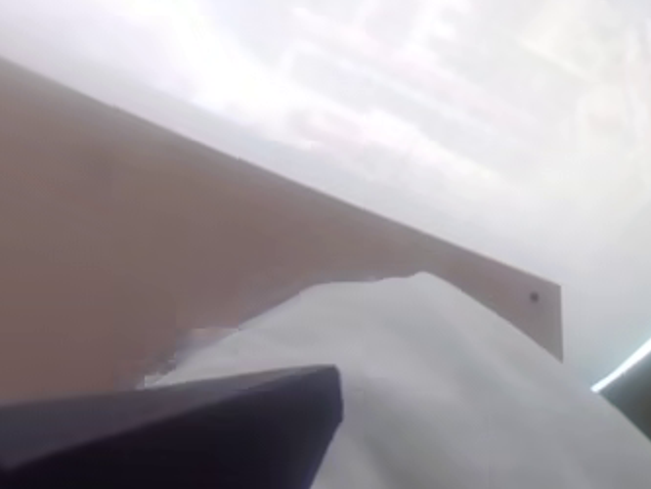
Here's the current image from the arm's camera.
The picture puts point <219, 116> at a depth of 67.1 centimetres.
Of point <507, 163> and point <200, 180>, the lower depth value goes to point <200, 180>.
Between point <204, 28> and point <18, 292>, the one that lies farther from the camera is point <204, 28>.
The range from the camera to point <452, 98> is 58.9 centimetres.
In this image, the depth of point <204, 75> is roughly 63.8 centimetres.
